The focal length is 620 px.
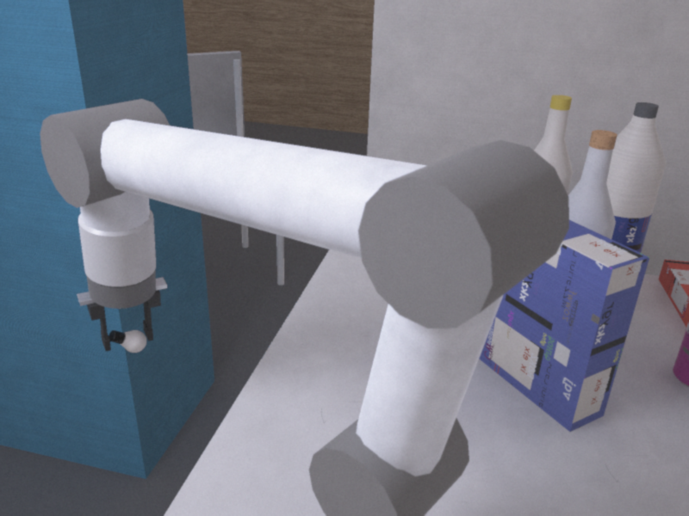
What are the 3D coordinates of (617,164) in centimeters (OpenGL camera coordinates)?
(39.2, 13.4, -88.7)

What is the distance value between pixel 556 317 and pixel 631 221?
0.981ft

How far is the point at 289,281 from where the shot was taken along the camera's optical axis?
99.63 inches

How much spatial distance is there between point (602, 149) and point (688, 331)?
0.26m

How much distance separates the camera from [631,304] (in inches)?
26.53

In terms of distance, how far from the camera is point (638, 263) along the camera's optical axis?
0.65 meters

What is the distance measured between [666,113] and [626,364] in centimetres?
62.1

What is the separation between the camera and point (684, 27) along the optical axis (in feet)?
3.77

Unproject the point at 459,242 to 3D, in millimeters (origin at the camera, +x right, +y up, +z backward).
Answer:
(57, 8, -306)

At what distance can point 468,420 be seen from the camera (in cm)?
73.9

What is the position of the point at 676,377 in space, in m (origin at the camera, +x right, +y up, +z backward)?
(0.438, -0.157, -0.816)

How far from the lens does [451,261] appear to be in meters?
0.31

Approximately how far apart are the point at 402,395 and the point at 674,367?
0.59 m

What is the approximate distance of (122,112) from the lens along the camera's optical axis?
0.57 metres

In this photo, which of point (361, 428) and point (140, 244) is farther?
point (140, 244)

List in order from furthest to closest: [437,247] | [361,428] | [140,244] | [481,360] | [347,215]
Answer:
1. [481,360]
2. [140,244]
3. [361,428]
4. [347,215]
5. [437,247]

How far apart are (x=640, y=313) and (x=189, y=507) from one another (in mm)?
729

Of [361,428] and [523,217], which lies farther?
[361,428]

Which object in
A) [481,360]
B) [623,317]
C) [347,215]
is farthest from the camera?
[481,360]

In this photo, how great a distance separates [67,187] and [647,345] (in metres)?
0.79

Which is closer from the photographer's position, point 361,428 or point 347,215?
point 347,215

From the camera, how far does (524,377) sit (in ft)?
2.54

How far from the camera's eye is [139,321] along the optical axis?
1447 millimetres
